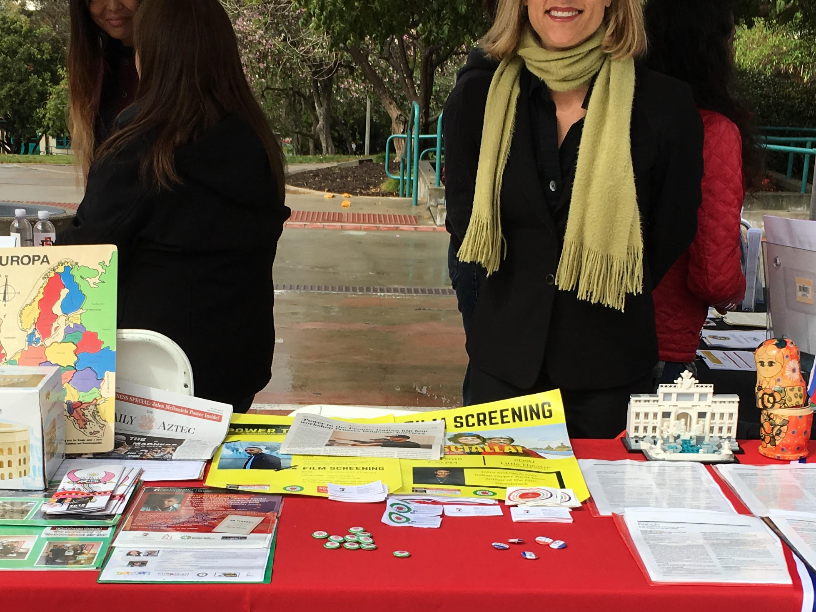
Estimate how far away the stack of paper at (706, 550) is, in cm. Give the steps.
Endpoints: (633, 545), (782, 547)
Physical size ≈ 24.3 cm
Size in the image = √((782 - 633)² + (547 - 545)²) = 149 px
Focal length ≈ 1170 px
Distance from the camera = focal length · physical size / size in the image = 1170 · 24.3 / 149 = 190.8 cm
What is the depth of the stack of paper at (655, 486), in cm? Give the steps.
Endpoints: (577, 460), (733, 511)
Physical size ≈ 31.0 cm
Size in the image = √((733 - 577)² + (511 - 460)²) = 164 px
Distance from the camera = focal length · physical size / size in the image = 1170 · 31.0 / 164 = 221.2 cm
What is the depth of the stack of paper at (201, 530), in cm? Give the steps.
Endpoints: (114, 539), (274, 541)
Physical size ≈ 26.4 cm
Size in the image = √((274 - 114)² + (541 - 539)²) = 160 px
Distance from the camera = focal length · physical size / size in the image = 1170 · 26.4 / 160 = 193.1 cm
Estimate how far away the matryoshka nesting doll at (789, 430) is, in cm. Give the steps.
Endpoints: (787, 407), (787, 461)
Physical size ≈ 11.1 cm
Size in the image = 461 - 407 = 54 px
Distance from the camera = focal length · physical size / size in the image = 1170 · 11.1 / 54 = 240.5 cm
